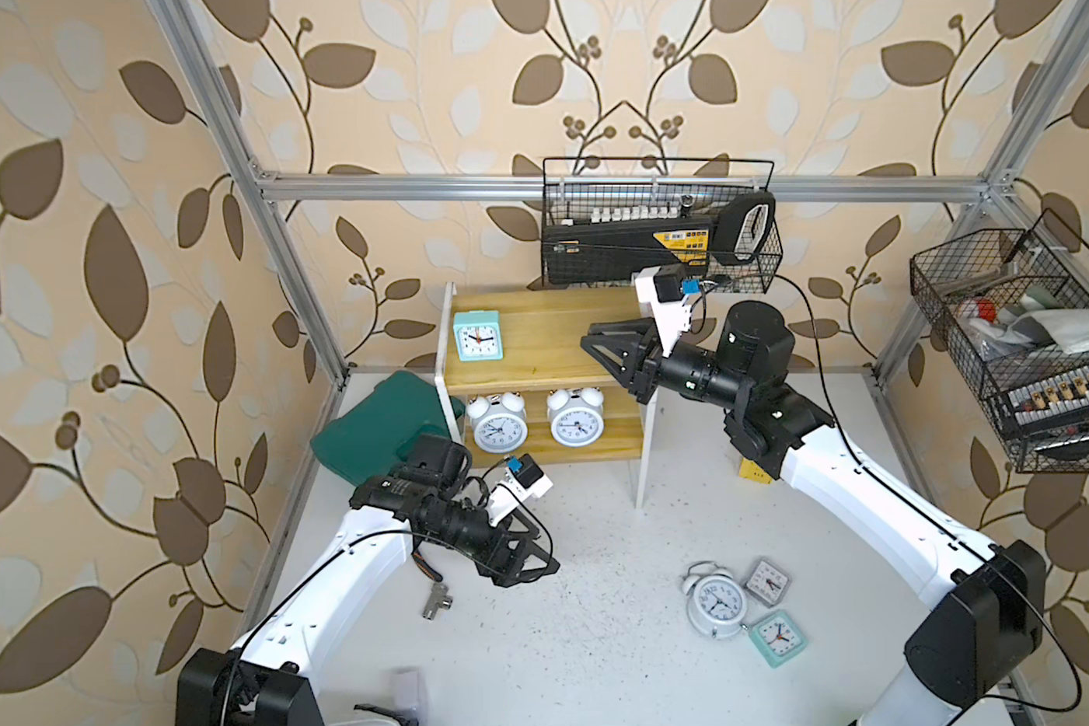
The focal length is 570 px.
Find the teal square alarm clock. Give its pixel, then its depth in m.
(479, 333), 0.758 m
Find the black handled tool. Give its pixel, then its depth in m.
(733, 217), 0.856 m
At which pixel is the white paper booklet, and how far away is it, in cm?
(1069, 331), 65.0 cm
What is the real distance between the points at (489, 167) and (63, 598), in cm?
78.7
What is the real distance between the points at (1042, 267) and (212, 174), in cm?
122.1
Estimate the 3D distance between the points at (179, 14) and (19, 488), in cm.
62.7
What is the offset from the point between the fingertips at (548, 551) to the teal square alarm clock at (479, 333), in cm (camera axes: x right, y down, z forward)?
-9.0, -29.1, -1.3
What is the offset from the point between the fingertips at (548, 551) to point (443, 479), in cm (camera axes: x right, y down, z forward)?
-11.5, -10.7, -11.6
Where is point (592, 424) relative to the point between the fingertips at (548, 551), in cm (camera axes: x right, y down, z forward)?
6.3, -17.1, 10.2
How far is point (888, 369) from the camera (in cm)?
122.6
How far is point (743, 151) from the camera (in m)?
0.892
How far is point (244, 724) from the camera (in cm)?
45.1
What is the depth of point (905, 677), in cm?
54.5
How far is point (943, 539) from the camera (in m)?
0.474
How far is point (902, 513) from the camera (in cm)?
49.5
